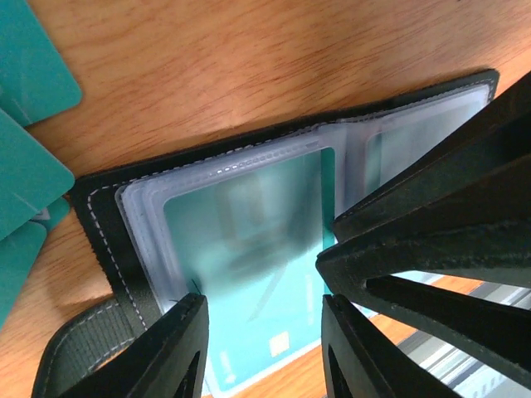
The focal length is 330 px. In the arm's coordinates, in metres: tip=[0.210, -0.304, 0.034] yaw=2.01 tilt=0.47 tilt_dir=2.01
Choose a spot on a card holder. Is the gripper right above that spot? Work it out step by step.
Card holder: pixel (146, 215)
Going straight down, the gripper lands at: (246, 284)
Gap right in the image ≈ -0.026 m
Gap up in the image ≈ 0.031 m
Image right, in the arm's axes = (cos(yaw), sin(yaw)) = (cos(2.01), sin(2.01)) = (-0.425, 0.905)
Image up, in the arm's axes = (-sin(yaw), cos(yaw)) = (-0.905, -0.425)
Move = gap right × image right + gap up × image up = -0.026 × (-0.425, 0.905) + 0.031 × (-0.905, -0.425) = (-0.017, -0.037) m
Goal = tip + move = (0.210, -0.304) + (-0.017, -0.037) = (0.193, -0.341) m
Distance to move = √((-0.017)² + (-0.037)²) = 0.041 m
Lined up (within 0.02 m)? 0.041 ≥ 0.02, so no
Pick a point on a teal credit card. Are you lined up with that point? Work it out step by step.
Teal credit card: pixel (250, 232)
Going straight down, the gripper lands at: (246, 284)
Gap right in the image ≈ 0.002 m
Gap up in the image ≈ 0.019 m
Image right, in the arm's axes = (cos(yaw), sin(yaw)) = (cos(2.01), sin(2.01)) = (-0.425, 0.905)
Image up, in the arm's axes = (-sin(yaw), cos(yaw)) = (-0.905, -0.425)
Move = gap right × image right + gap up × image up = 0.002 × (-0.425, 0.905) + 0.019 × (-0.905, -0.425) = (-0.018, -0.006) m
Goal = tip + move = (0.210, -0.304) + (-0.018, -0.006) = (0.192, -0.310) m
Distance to move = √((-0.018)² + (-0.006)²) = 0.019 m
Lined up (within 0.02 m)? 0.019 < 0.02, so yes
